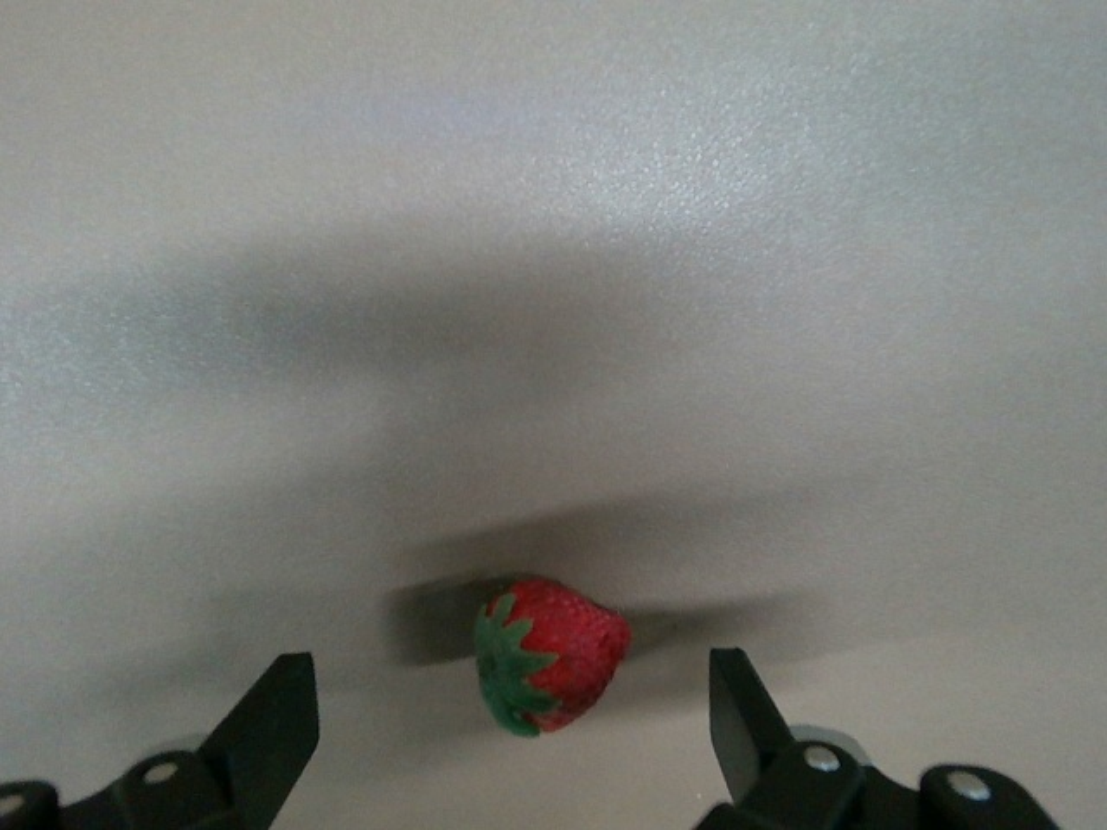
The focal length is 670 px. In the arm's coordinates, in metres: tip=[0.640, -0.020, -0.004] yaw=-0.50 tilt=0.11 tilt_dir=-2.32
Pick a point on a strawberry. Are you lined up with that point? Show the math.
Strawberry: pixel (550, 649)
Where the gripper would land: (513, 661)
Offset right in the picture ≈ 0.009 m
Offset up in the picture ≈ 0.016 m
Picture right, in the arm's axes = (cos(yaw), sin(yaw)) = (cos(-0.50), sin(-0.50)) = (0.878, -0.479)
Picture up, in the arm's axes = (-sin(yaw), cos(yaw)) = (0.479, 0.878)
Move = offset right × picture right + offset up × picture up = 0.009 × (0.878, -0.479) + 0.016 × (0.479, 0.878) = (0.016, 0.010) m
New position = tip + move = (0.640, -0.020) + (0.016, 0.010) = (0.656, -0.010) m
Distance to move = √(0.016² + 0.010²) = 0.019 m
Lined up (within 0.02 m)? 0.019 < 0.02, so yes
